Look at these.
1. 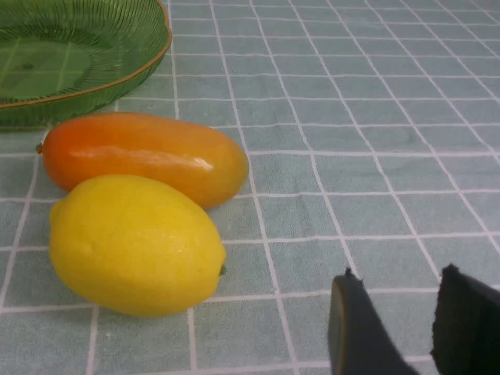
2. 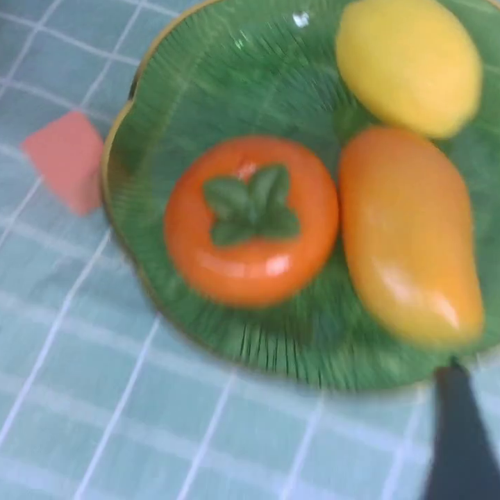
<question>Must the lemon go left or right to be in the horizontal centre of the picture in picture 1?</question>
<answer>right</answer>
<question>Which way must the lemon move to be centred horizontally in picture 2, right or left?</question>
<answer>left</answer>
